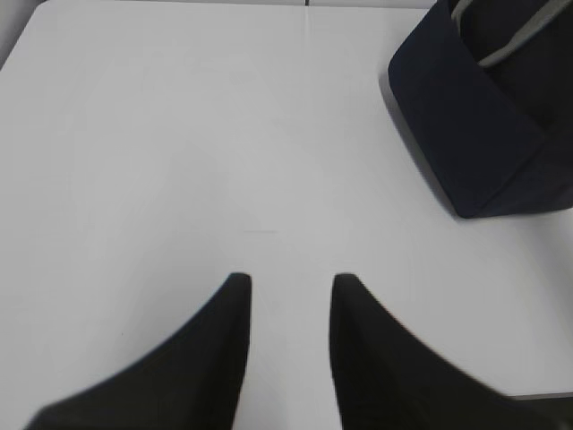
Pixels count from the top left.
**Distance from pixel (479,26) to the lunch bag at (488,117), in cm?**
I'd say 9.7 cm.

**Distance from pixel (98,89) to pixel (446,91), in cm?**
I'd say 40.9 cm.

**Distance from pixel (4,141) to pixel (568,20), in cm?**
I'd say 54.6 cm.

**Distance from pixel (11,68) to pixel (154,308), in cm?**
I'd say 40.2 cm.

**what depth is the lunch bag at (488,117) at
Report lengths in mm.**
Estimated at 397 mm.

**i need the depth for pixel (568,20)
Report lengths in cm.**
I'd say 33.0 cm.

